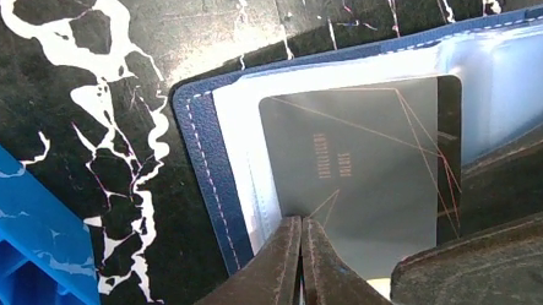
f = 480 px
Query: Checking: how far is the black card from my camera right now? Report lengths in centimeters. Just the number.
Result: 14.7
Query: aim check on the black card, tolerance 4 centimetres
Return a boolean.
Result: true
